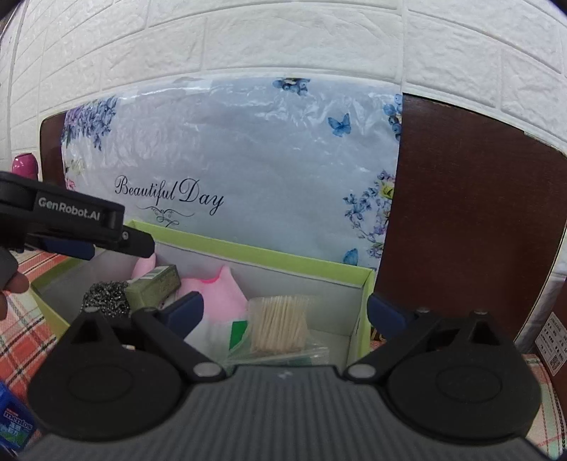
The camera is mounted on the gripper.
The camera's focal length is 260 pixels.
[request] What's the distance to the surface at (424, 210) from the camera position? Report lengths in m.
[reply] Somewhere near 0.204 m.
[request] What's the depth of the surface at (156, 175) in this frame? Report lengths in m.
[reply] The camera is 0.269 m from the surface at (156, 175).
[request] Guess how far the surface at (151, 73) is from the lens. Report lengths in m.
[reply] Close to 0.254 m.
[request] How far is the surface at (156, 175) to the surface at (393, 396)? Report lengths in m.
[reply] roughly 0.296 m
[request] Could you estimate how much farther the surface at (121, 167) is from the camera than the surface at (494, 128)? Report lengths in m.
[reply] Something like 0.124 m.
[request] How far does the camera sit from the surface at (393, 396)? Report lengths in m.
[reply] It's about 0.045 m away.
